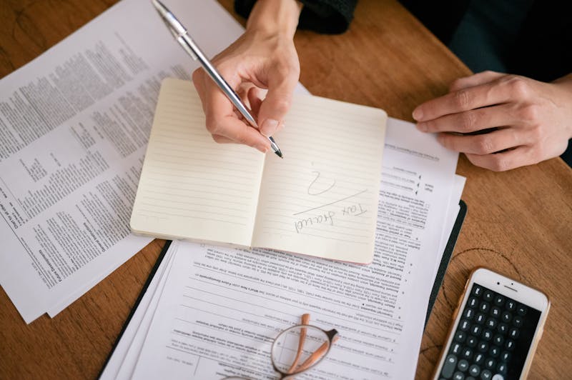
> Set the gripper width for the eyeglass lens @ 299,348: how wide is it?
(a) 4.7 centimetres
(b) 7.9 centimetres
(a)
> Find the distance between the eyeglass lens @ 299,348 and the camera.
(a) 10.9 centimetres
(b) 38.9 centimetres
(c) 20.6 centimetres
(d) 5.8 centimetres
(b)
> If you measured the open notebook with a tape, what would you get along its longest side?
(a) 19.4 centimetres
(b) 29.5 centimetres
(a)
